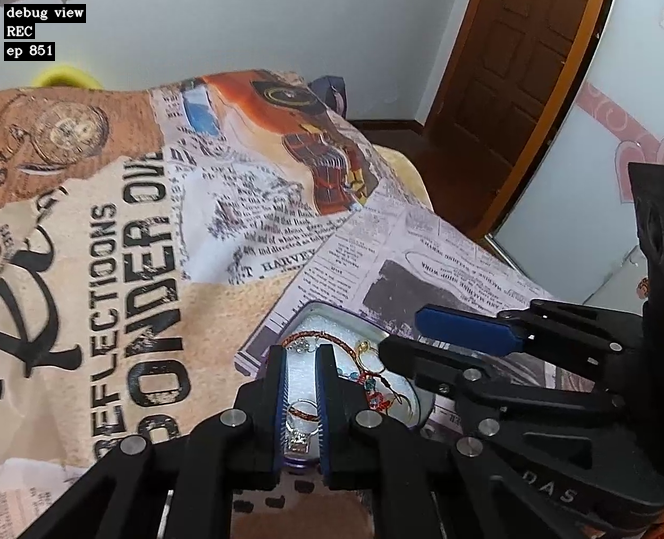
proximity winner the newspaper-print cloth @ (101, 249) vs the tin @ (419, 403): tin
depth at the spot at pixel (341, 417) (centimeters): 8.4
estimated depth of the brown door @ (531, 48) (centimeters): 120.3
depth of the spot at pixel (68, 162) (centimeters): 31.4
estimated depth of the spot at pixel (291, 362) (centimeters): 18.3
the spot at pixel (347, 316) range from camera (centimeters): 19.8
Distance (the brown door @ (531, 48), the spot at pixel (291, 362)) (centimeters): 195.8
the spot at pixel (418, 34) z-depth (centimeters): 151.4
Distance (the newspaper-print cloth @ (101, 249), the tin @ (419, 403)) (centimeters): 24.8
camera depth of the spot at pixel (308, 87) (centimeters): 63.5
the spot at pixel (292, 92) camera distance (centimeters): 60.1
